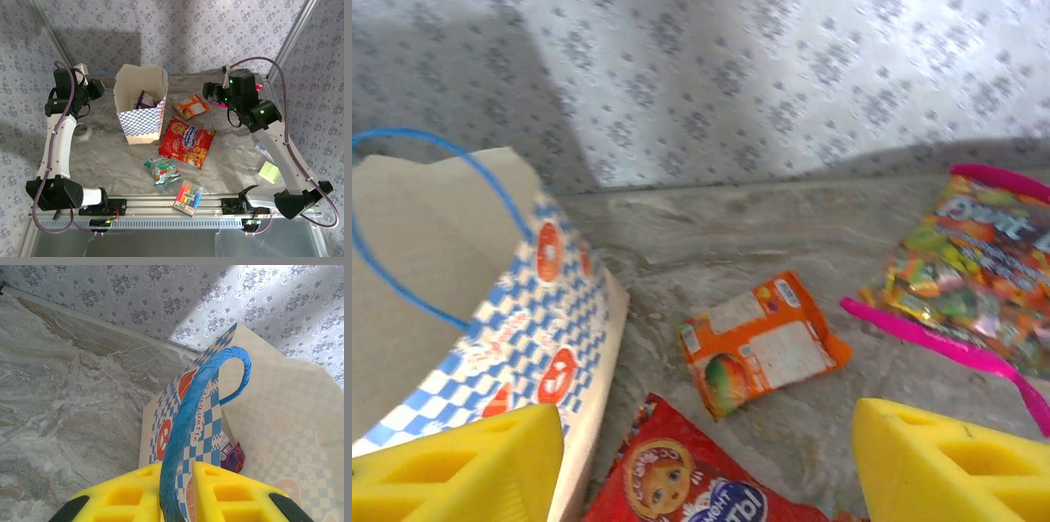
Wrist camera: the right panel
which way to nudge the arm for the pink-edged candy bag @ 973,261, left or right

right

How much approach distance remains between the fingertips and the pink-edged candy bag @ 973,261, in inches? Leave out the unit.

12.1

